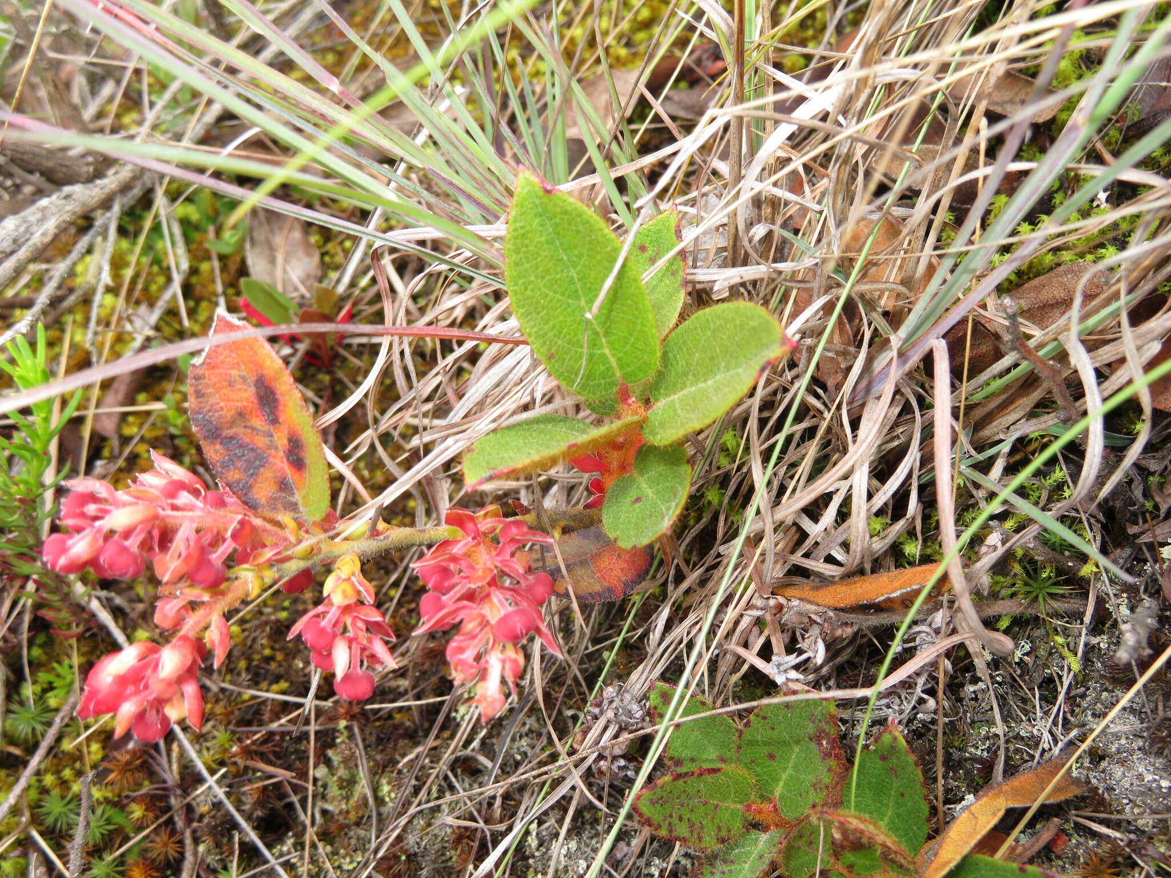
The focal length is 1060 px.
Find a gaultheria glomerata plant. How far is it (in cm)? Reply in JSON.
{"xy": [465, 549], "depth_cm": 17.4}
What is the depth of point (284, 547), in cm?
17.8
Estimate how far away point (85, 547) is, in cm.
15.8
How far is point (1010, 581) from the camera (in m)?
0.191
